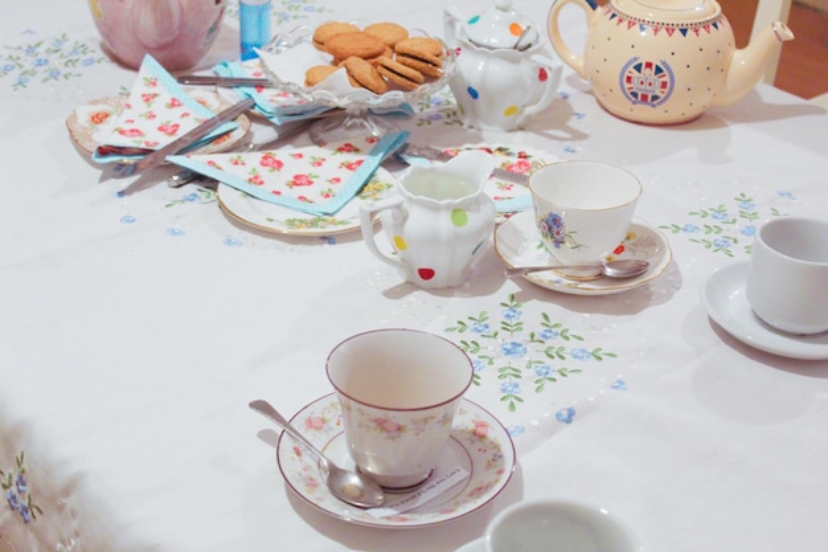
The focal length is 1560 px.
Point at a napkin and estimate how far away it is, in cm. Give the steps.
Location: (299, 171)
Edge pixels: (169, 160), (408, 137)
Apparent size = sqrt((408 - 169)**2 + (160 - 137)**2) = 240 px
Actual size ~ 20.3 cm
Depth = focal length * actual size / apparent size = 1560 * 20.3 / 240 = 131.9 cm
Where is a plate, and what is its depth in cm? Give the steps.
Location: (462, 452)
Edge pixels: (279, 462), (512, 467)
Apparent size = sqrt((512 - 279)**2 + (467 - 462)**2) = 233 px
Actual size ~ 14.8 cm
Depth = focal length * actual size / apparent size = 1560 * 14.8 / 233 = 99.1 cm
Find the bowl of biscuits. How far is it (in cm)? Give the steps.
Location: (357, 73)
Edge pixels: (265, 73), (453, 72)
Apparent size = sqrt((453 - 265)**2 + (73 - 72)**2) = 188 px
Actual size ~ 16.6 cm
Depth = focal length * actual size / apparent size = 1560 * 16.6 / 188 = 137.7 cm
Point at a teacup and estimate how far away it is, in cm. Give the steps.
Location: (398, 401)
Edge pixels: (397, 490), (400, 330)
Apparent size = sqrt((400 - 397)**2 + (490 - 330)**2) = 160 px
Actual size ~ 10.0 cm
Depth = focal length * actual size / apparent size = 1560 * 10.0 / 160 = 97.5 cm
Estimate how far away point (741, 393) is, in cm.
107.7
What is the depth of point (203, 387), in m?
1.070
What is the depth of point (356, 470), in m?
0.984
